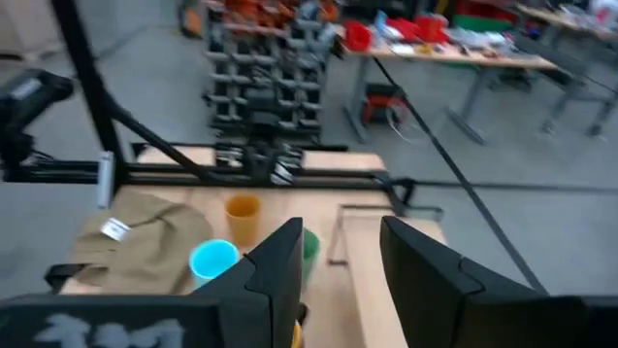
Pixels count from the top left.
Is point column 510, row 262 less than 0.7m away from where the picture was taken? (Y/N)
N

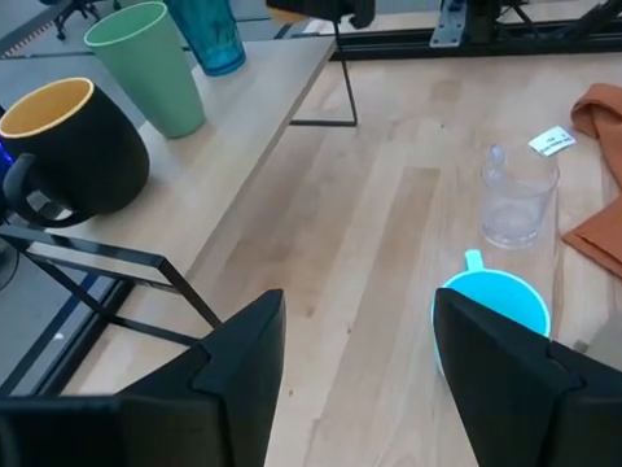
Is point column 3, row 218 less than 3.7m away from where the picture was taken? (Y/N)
Y

